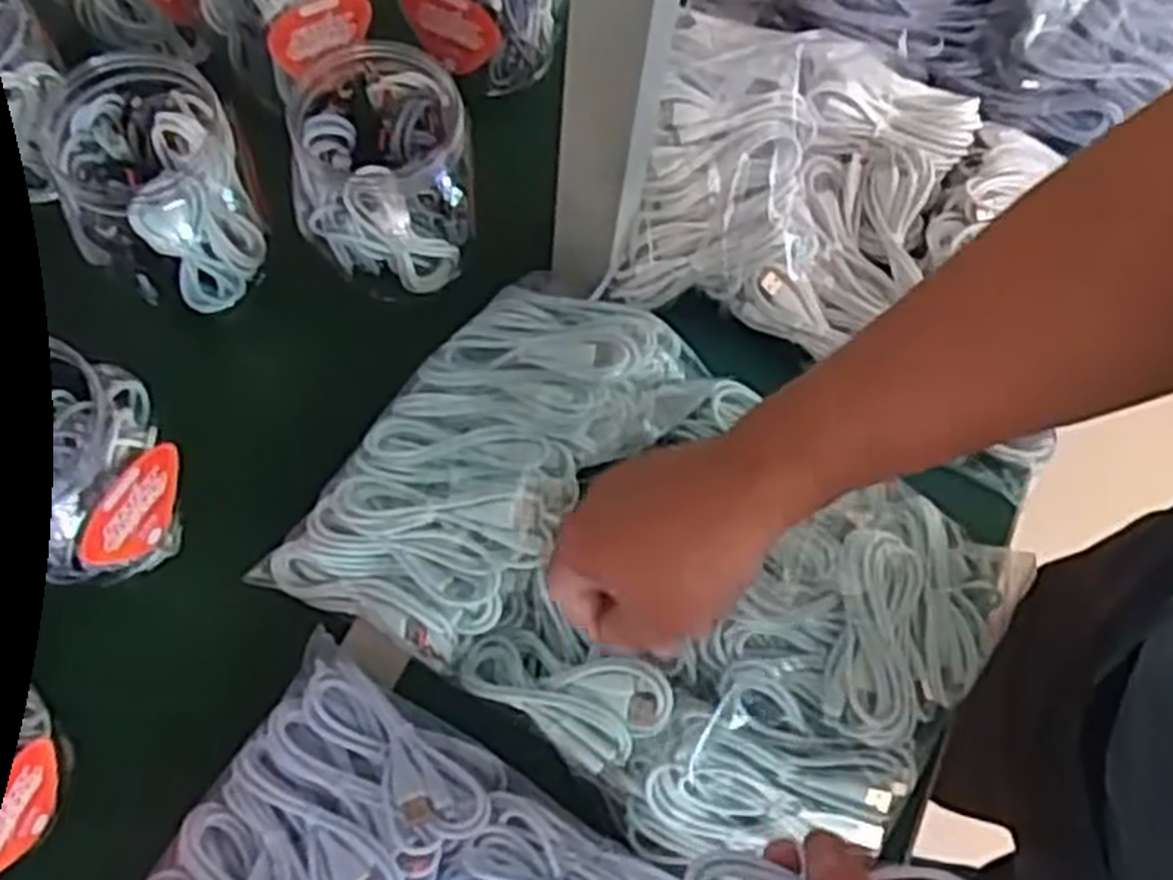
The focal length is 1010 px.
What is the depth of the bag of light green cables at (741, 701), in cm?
55.5
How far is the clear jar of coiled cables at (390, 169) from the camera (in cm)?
60.2
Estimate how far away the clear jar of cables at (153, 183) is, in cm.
59.0
